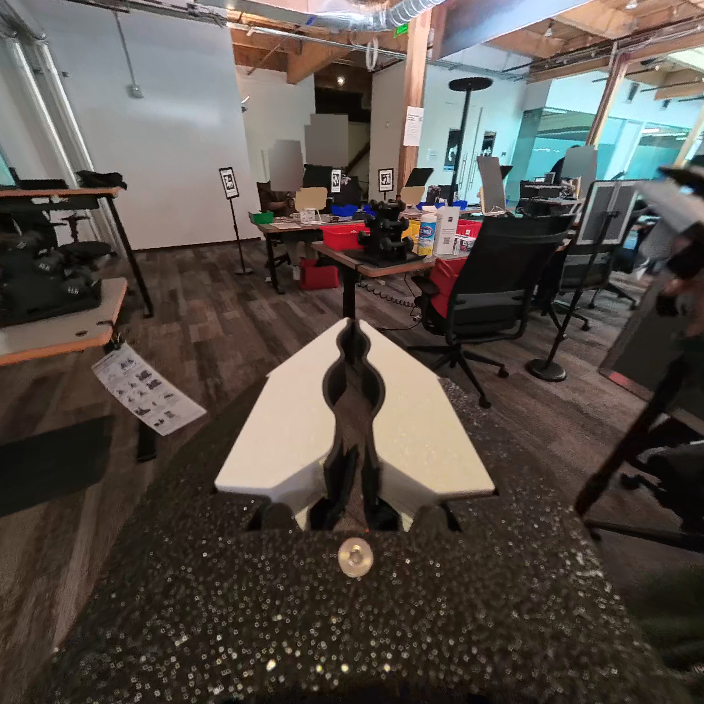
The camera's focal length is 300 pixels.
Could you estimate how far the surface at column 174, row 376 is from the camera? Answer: Around 2.00 meters.
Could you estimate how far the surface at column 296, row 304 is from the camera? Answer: Around 3.09 meters.
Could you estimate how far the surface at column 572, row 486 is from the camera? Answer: Around 1.32 meters.
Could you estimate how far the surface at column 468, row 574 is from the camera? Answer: Around 0.05 meters.
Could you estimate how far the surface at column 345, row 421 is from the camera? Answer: Around 1.66 meters.
